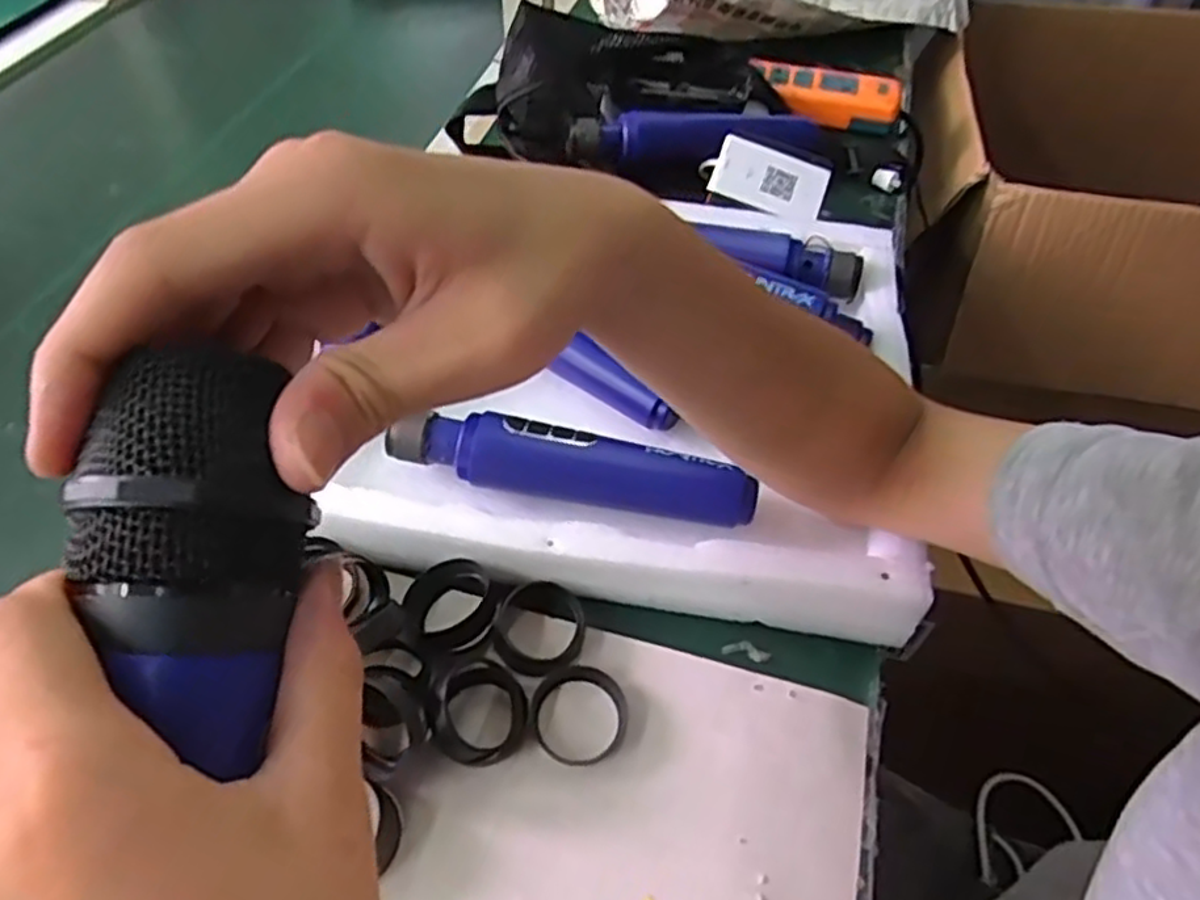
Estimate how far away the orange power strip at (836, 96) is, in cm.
69.4
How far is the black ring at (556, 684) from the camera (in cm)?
37.4
